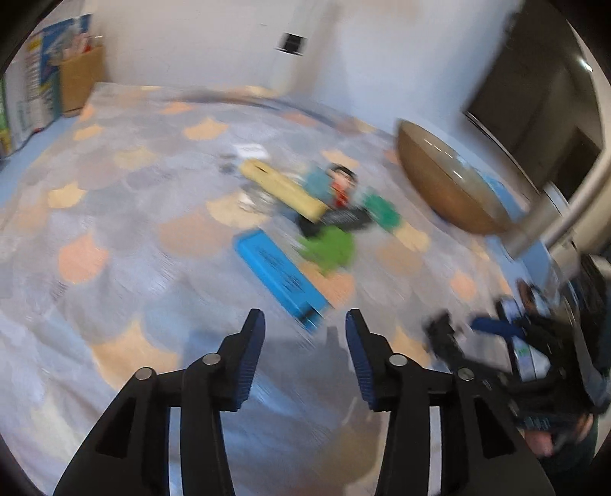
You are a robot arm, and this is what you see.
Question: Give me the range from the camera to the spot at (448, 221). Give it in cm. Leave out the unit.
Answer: 29.5

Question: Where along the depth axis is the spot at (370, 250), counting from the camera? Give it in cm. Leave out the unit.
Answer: 21.7

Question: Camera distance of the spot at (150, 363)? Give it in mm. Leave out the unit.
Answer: 102

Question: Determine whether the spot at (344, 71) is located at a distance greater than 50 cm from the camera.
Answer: no

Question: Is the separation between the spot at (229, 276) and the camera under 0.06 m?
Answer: no

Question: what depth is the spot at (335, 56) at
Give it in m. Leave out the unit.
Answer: 0.313

